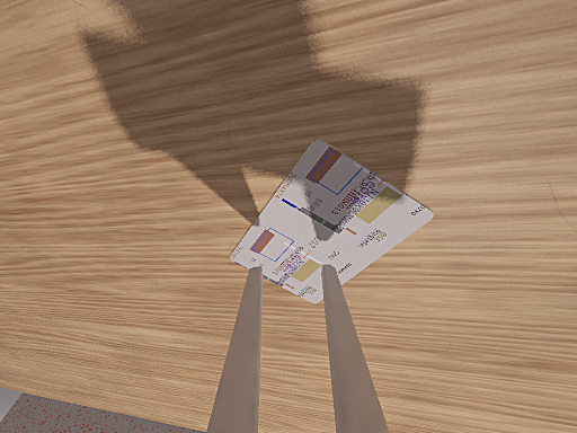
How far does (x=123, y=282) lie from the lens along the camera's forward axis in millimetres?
214

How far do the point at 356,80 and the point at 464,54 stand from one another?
1.12 inches

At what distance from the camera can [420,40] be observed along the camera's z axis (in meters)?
0.09

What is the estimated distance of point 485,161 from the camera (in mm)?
104

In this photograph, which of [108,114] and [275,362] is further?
[275,362]

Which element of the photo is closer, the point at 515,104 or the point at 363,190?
the point at 515,104

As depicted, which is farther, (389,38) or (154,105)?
(154,105)

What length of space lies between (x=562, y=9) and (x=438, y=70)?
28 millimetres

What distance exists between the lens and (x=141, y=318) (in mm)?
245

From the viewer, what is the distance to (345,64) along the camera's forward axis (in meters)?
0.09

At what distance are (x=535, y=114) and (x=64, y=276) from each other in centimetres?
27.5

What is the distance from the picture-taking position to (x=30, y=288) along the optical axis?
10.05 inches

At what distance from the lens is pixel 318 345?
21.0cm

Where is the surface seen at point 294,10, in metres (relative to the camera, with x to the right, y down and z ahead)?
(0.002, -0.056, 0.088)

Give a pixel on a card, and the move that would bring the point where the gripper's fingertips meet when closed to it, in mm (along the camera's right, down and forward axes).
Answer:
(327,222), offset (15, -20, 3)

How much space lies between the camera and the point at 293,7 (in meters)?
0.09

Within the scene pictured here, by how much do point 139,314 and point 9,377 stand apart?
460 millimetres

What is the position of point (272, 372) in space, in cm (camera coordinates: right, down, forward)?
(-1.3, 12.4, 25.7)
